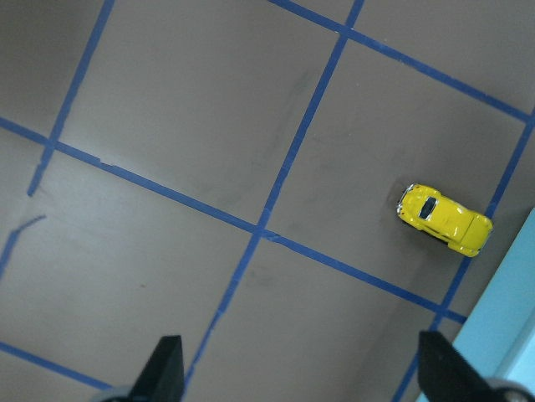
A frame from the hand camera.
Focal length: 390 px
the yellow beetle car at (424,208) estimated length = 0.105 metres
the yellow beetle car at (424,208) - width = 0.044 metres
